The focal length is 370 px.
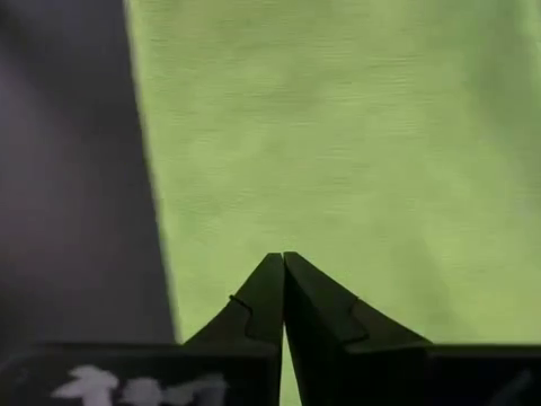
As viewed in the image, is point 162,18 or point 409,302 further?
point 162,18

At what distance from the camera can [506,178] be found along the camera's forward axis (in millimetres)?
168

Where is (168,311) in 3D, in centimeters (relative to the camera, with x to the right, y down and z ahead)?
(-5.5, 5.8, 19.1)

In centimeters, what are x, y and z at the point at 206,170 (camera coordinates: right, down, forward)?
(-3.5, -1.7, 19.6)

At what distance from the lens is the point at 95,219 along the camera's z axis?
20.9 centimetres

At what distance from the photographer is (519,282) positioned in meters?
0.161

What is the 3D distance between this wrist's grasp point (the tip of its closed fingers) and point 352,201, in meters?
0.081

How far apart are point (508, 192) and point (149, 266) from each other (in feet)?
0.586

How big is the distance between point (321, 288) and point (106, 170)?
17.4cm

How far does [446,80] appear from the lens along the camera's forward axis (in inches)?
6.97

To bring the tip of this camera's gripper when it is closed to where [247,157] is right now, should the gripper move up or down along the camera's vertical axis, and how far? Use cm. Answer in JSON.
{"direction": "up", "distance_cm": 4.3}

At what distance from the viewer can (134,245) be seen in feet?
0.657

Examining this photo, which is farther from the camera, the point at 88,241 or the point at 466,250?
the point at 88,241

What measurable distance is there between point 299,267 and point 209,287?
0.354 ft

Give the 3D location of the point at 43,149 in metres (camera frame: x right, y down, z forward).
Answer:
(-0.147, -0.034, 0.224)

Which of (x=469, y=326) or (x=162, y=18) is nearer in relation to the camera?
(x=469, y=326)

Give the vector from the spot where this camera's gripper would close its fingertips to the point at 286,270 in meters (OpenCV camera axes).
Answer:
(0.001, -0.002, -0.018)

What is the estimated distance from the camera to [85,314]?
20.1 cm

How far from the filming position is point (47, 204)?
21.8 centimetres

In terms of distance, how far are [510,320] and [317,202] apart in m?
0.096

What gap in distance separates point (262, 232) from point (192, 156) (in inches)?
2.28

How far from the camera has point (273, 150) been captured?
0.190 meters

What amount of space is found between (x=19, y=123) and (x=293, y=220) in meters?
0.195

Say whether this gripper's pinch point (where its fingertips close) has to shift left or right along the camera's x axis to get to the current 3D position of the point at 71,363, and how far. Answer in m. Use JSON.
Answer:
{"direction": "left", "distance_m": 0.022}

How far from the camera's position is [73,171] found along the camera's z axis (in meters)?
0.217
